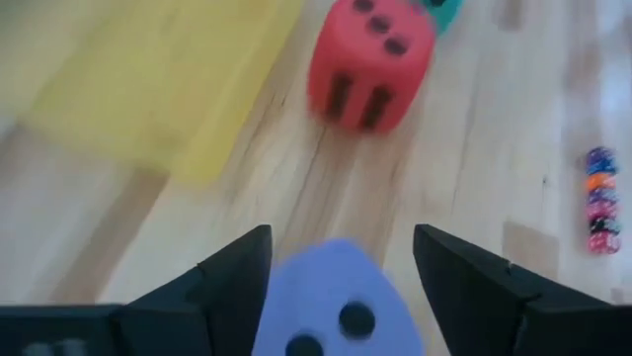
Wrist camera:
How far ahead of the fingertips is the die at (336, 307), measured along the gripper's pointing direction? Approx. 2.0 centimeters.
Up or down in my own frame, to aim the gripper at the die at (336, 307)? Down.
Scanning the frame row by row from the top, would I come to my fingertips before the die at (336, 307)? Yes.
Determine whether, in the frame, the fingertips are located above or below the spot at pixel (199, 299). Above.
